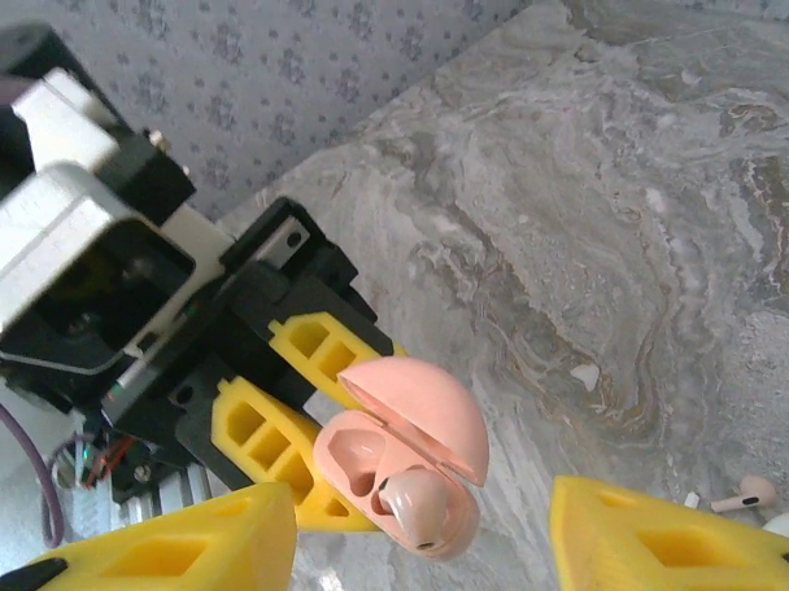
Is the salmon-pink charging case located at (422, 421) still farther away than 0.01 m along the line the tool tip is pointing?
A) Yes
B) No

A) Yes

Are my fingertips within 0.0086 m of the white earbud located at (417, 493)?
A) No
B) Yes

A) No

